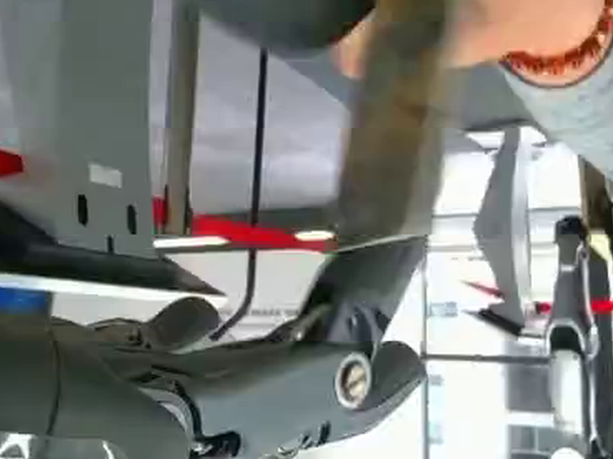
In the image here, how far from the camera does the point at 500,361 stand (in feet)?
19.67

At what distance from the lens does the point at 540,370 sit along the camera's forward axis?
19.257 ft

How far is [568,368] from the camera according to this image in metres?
1.79

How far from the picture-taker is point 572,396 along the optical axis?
5.808 feet

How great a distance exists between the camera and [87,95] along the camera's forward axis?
109.9cm
